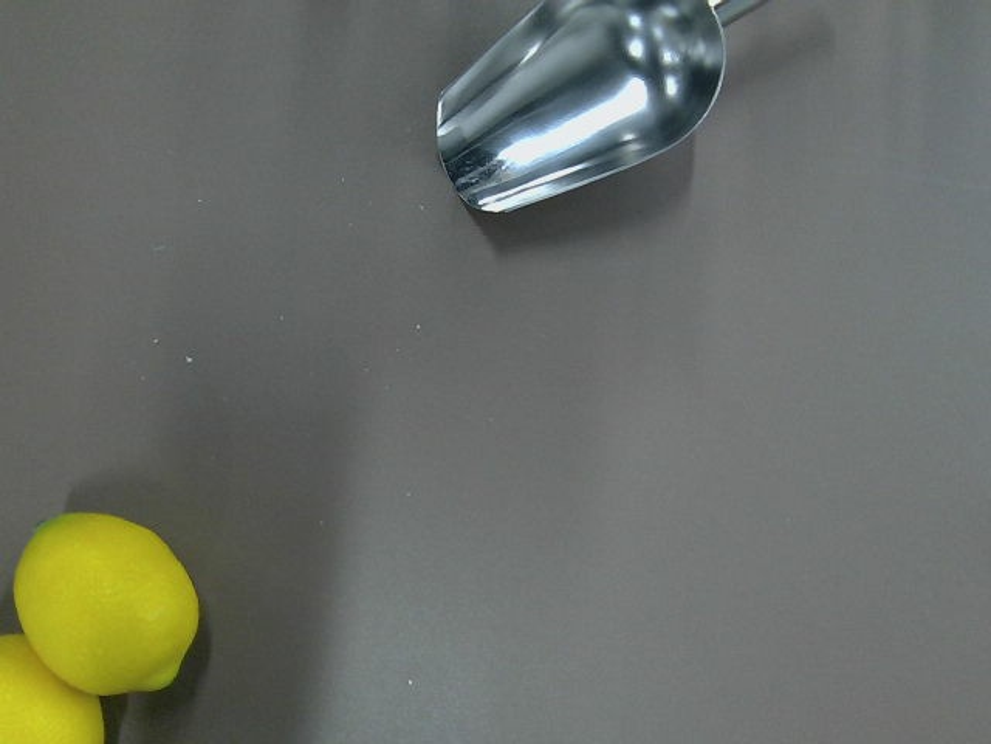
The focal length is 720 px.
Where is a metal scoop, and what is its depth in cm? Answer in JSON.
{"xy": [590, 109], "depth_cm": 36.2}
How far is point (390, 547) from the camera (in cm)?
36.9
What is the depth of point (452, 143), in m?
0.37
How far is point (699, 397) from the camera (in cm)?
38.0
